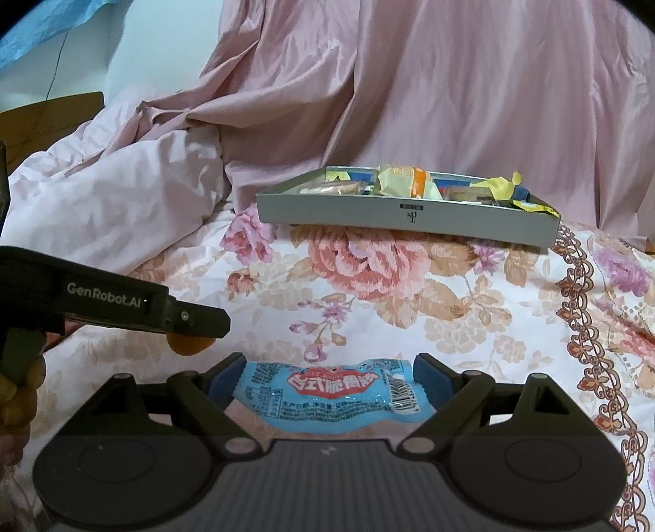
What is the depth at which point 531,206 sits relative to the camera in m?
0.256

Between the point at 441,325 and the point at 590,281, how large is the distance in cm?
19.0

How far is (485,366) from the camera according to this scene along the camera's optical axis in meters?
0.225

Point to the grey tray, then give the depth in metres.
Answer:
(369, 215), 0.314 metres

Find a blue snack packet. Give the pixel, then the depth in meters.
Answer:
(330, 395), 0.118 meters

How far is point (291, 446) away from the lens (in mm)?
55

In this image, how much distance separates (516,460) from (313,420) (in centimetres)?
8.1

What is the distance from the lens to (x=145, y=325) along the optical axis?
0.416ft

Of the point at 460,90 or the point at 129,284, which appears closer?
the point at 129,284

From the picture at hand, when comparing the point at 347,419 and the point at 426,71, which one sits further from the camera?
the point at 426,71

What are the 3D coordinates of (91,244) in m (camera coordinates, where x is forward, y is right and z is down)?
(0.273, -0.281, -0.046)

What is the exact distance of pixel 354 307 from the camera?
31.3cm

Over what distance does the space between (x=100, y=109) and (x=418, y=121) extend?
1.277 m

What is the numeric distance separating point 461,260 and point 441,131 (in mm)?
358

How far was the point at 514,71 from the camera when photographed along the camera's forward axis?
38.5 cm

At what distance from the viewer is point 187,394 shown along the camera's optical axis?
0.075 m

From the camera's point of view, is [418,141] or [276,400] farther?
[418,141]

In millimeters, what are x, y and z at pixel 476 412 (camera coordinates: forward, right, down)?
(69, 39, 34)

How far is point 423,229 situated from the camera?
11.94 inches
